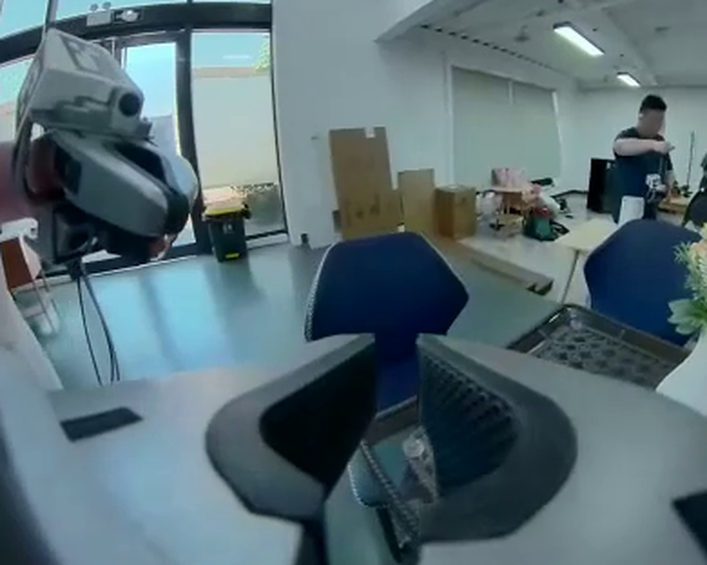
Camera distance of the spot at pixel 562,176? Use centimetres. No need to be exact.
475
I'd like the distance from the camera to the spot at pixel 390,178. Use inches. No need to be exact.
121
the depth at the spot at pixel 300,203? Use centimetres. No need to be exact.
308
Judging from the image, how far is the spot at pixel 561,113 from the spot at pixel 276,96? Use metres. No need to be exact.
5.65
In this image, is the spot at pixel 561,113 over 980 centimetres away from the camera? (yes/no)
No
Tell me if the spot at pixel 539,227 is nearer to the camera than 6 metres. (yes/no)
Yes
